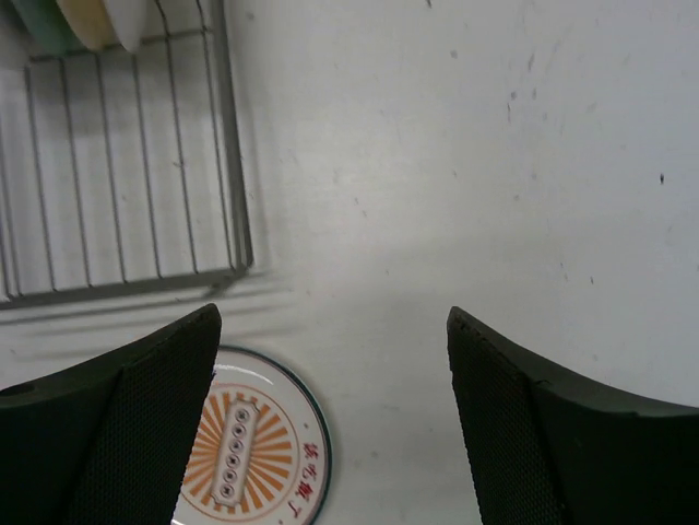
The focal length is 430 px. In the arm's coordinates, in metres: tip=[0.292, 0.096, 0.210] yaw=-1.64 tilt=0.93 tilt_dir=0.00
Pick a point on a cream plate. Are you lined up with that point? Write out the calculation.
Cream plate: pixel (260, 459)
Spot straight below the gripper: (364, 299)
Gap right in the picture: about -0.083 m
Gap up in the picture: about -0.131 m
Picture right, in the arm's axes = (cos(yaw), sin(yaw)) = (cos(-1.64), sin(-1.64)) = (-0.069, -0.998)
Picture up, in the arm's axes = (-sin(yaw), cos(yaw)) = (0.998, -0.069)
Move = gap right * picture right + gap up * picture up = -0.083 * (-0.069, -0.998) + (-0.131) * (0.998, -0.069) = (-0.125, 0.092) m
New position = tip + move = (0.292, 0.096) + (-0.125, 0.092) = (0.167, 0.188) m
Distance to move = sqrt((-0.125)^2 + 0.092^2) = 0.155 m
Lined up (within 0.02 m)? 0.155 >= 0.02, so no
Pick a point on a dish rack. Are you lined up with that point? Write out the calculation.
Dish rack: pixel (122, 185)
Spot straight below the gripper: (364, 299)
Gap right in the picture: about -0.208 m
Gap up in the picture: about 0.094 m
Picture right, in the arm's axes = (cos(yaw), sin(yaw)) = (cos(-1.64), sin(-1.64)) = (-0.069, -0.998)
Picture up, in the arm's axes = (-sin(yaw), cos(yaw)) = (0.998, -0.069)
Move = gap right * picture right + gap up * picture up = -0.208 * (-0.069, -0.998) + 0.094 * (0.998, -0.069) = (0.108, 0.201) m
New position = tip + move = (0.292, 0.096) + (0.108, 0.201) = (0.400, 0.297) m
Distance to move = sqrt(0.108^2 + 0.201^2) = 0.228 m
Lined up (within 0.02 m)? 0.228 >= 0.02, so no
